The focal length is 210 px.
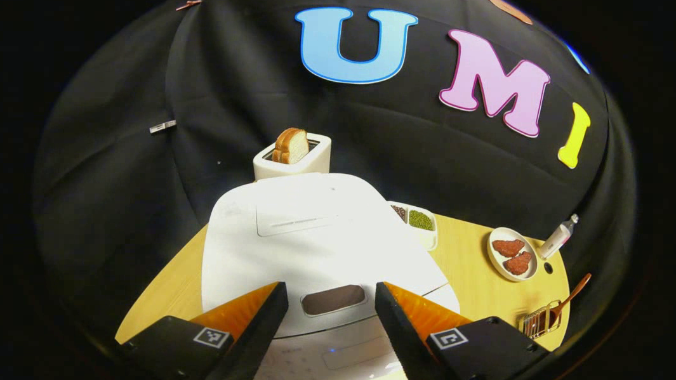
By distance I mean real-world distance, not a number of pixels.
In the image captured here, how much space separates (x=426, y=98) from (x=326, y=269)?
52.4 cm

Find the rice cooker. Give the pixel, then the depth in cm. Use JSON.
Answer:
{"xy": [316, 243], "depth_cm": 20.0}

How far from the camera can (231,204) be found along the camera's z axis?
246 millimetres

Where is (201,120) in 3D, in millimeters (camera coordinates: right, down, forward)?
(-496, -301, 585)

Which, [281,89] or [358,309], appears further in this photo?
[281,89]

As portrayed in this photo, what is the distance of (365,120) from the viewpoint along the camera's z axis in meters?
0.538

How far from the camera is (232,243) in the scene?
7.53 inches

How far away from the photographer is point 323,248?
195mm

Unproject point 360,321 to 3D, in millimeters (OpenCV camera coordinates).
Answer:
(20, 119, 130)

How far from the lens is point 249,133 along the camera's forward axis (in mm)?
625

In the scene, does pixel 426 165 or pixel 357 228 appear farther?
pixel 426 165

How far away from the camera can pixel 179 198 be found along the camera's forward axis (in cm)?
66.6

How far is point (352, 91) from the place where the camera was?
1.620 ft

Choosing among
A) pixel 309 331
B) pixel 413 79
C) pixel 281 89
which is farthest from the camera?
pixel 281 89

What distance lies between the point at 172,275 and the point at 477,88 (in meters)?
0.898

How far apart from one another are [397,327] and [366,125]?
0.547 meters

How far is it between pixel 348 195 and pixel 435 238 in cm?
32.8

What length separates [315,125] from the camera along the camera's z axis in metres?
0.576
